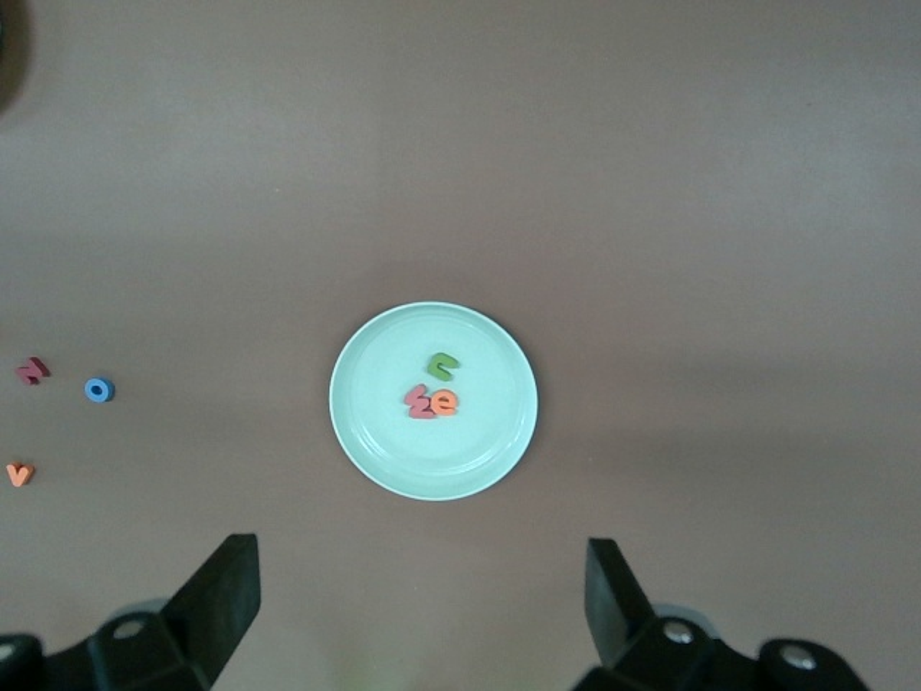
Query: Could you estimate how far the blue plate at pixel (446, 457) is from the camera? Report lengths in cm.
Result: 56.3
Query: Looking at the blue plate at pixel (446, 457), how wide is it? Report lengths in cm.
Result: 19.9
